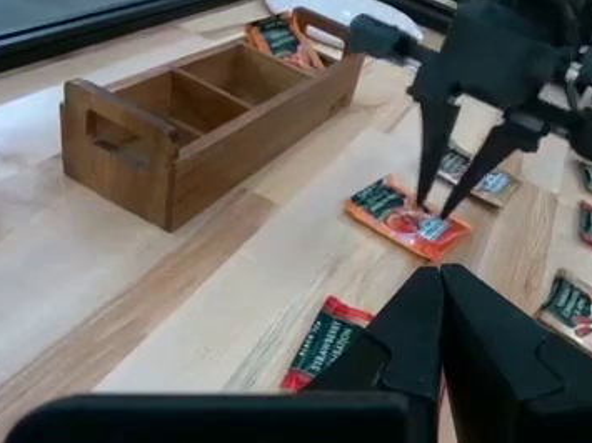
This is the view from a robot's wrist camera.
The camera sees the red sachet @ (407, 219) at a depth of 370mm.
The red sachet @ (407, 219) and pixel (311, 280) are 96mm apart.
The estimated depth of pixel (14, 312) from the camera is 269mm.
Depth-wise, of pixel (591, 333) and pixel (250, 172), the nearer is pixel (591, 333).
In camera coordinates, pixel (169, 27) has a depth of 533mm.
